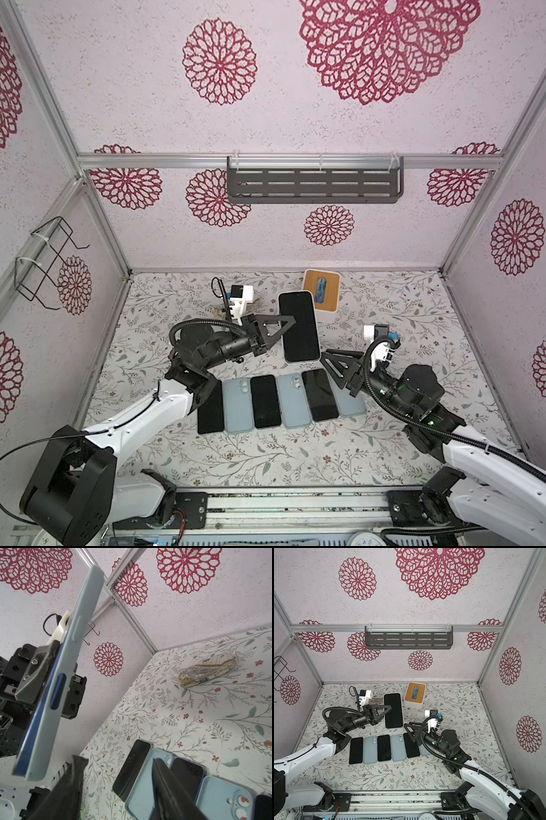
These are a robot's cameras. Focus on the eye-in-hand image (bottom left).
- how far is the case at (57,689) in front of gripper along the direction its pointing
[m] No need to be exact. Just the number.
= 0.02
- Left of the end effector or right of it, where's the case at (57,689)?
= left
